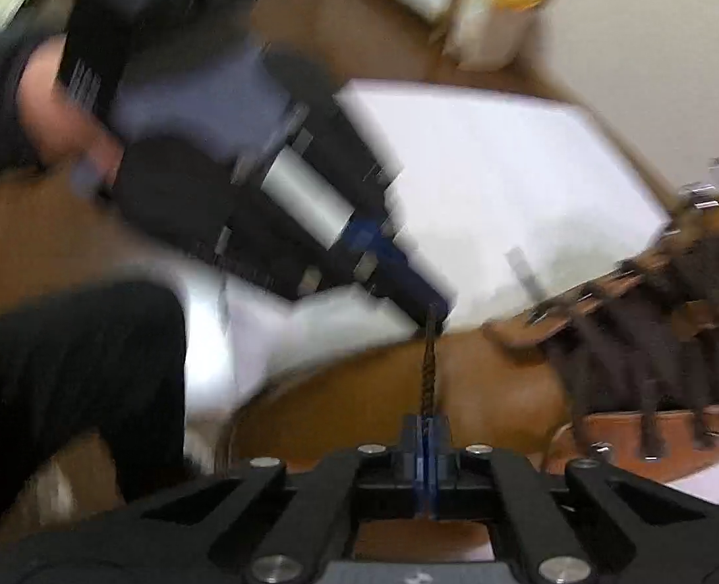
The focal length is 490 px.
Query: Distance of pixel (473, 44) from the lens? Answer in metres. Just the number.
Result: 1.88
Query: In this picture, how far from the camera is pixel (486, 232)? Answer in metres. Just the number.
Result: 0.35
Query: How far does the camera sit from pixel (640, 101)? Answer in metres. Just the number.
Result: 1.56
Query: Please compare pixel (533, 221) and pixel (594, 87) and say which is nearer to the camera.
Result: pixel (533, 221)
